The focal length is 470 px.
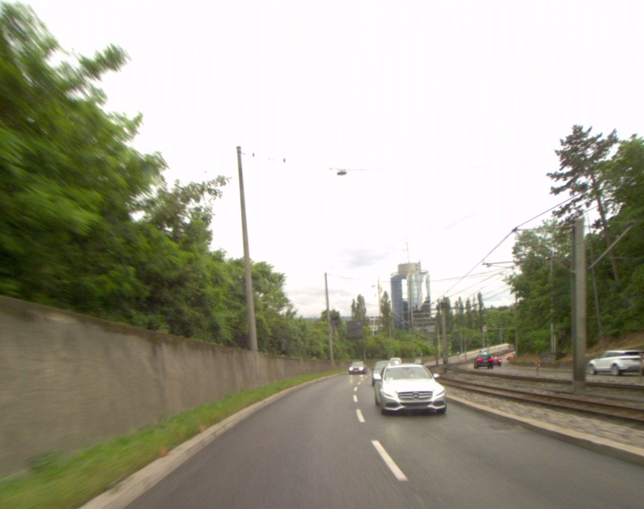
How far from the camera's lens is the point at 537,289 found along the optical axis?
55877mm

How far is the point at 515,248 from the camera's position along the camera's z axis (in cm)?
6080

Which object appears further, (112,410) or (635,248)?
(635,248)

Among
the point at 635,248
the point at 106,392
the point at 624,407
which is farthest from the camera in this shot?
the point at 635,248

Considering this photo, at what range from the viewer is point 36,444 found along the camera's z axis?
5.51 m

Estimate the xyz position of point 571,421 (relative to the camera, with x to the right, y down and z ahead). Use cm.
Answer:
(577, 383, 1053)

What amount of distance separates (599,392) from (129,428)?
16.4m

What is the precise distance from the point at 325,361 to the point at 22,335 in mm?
44158

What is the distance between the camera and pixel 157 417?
32.1 ft

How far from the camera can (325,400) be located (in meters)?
18.2

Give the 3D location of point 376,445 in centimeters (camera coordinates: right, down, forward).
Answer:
(103, 365, 853)

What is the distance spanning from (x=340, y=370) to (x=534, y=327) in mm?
24524

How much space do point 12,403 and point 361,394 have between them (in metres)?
16.9

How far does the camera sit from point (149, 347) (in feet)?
34.7

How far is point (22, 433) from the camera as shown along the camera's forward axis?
534 cm

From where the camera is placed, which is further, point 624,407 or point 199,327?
point 199,327

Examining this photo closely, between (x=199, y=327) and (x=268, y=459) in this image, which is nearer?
(x=268, y=459)

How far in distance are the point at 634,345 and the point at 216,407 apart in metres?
33.4

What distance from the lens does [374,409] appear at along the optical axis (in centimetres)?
1463

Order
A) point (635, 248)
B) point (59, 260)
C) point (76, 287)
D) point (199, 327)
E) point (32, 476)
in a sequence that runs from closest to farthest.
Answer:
point (32, 476), point (59, 260), point (76, 287), point (199, 327), point (635, 248)

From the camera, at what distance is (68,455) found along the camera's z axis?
6103mm

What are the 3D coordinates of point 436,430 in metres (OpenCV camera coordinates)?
(2.61, 3.98, 10.22)

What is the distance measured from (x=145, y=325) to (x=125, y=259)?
6.71 ft
